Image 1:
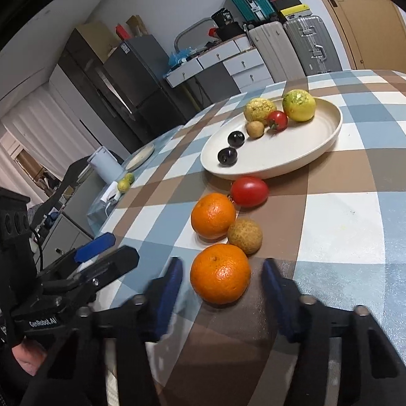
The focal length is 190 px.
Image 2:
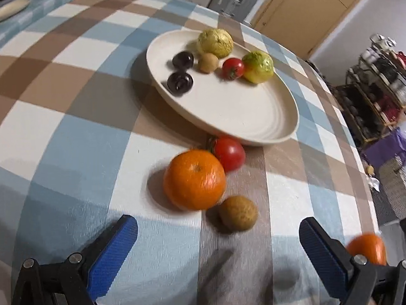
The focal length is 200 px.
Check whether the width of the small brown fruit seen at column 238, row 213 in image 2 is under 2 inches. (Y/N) Y.
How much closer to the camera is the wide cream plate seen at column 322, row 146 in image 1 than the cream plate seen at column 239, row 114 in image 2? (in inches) 3.5
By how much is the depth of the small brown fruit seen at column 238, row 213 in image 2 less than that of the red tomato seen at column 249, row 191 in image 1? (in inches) 1.0
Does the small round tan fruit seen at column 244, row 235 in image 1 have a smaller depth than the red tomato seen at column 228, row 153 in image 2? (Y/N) Y.
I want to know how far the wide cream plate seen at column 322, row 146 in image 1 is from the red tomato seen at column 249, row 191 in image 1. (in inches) 3.4
